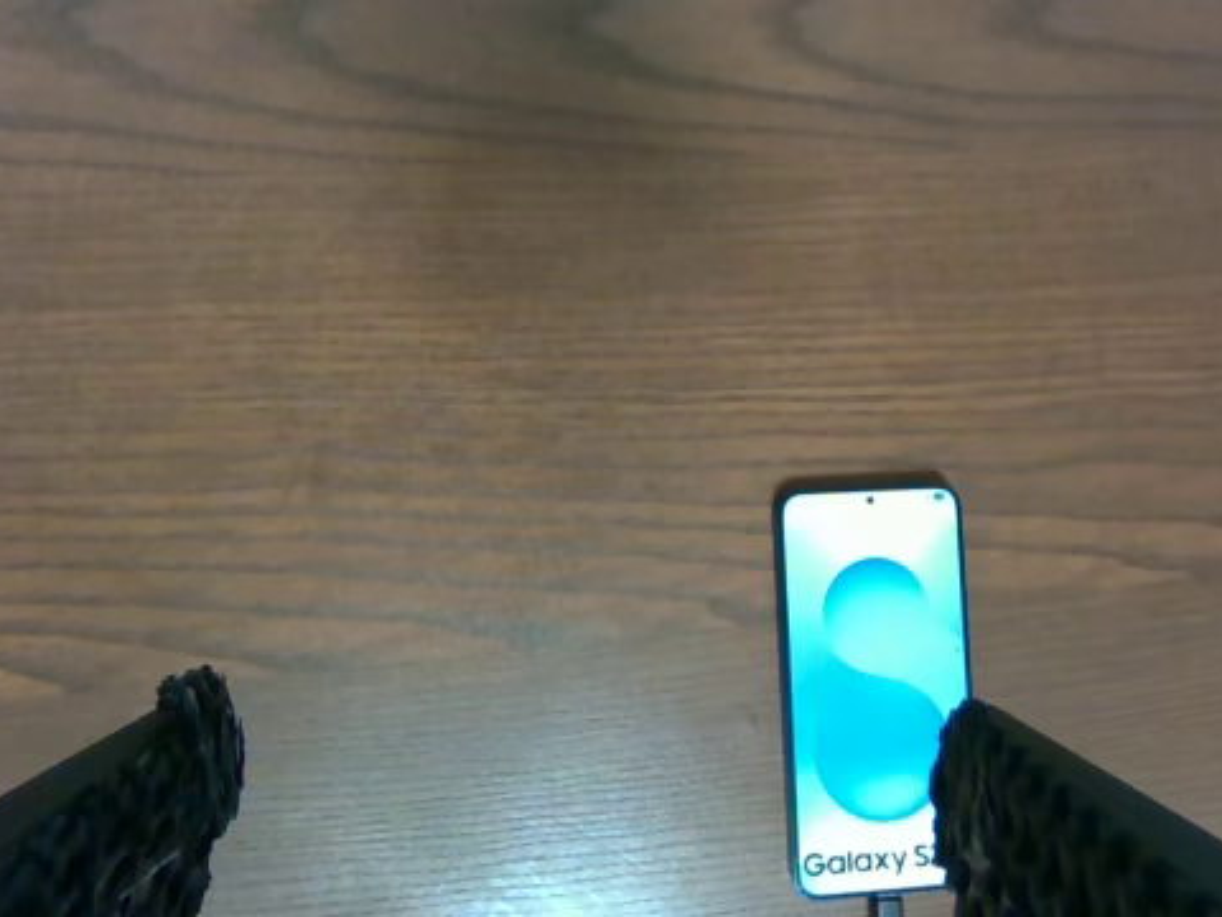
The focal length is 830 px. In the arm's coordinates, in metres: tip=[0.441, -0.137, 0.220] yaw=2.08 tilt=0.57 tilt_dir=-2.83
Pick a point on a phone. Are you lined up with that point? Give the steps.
Phone: at (869, 531)
Going straight down, the gripper lands at: (511, 604)
Gap right in the picture: about 0.138 m
Gap up in the picture: about 0.030 m
Picture right, in the arm's axes = (cos(yaw), sin(yaw)) = (cos(2.08), sin(2.08)) = (-0.487, 0.873)
Picture up, in the arm's axes = (-sin(yaw), cos(yaw)) = (-0.873, -0.487)
Move = gap right * picture right + gap up * picture up = 0.138 * (-0.487, 0.873) + 0.030 * (-0.873, -0.487) = (-0.093, 0.106) m
New position = tip + move = (0.441, -0.137) + (-0.093, 0.106) = (0.348, -0.031) m
Length of the move = sqrt((-0.093)^2 + 0.106^2) = 0.141 m
Lined up (within 0.02 m)? 0.141 >= 0.02, so no
